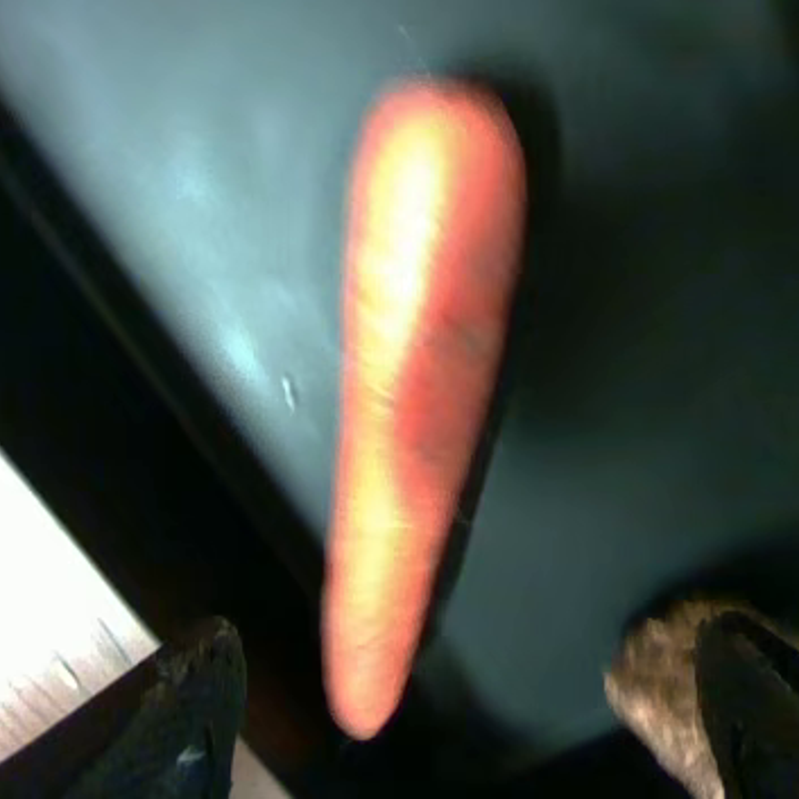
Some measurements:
gripper axis vs the orange carrot: inside 2.1 centimeters?

Yes

How much farther forward along the gripper's axis is the orange carrot than the fingertips?

Roughly 5.0 centimeters

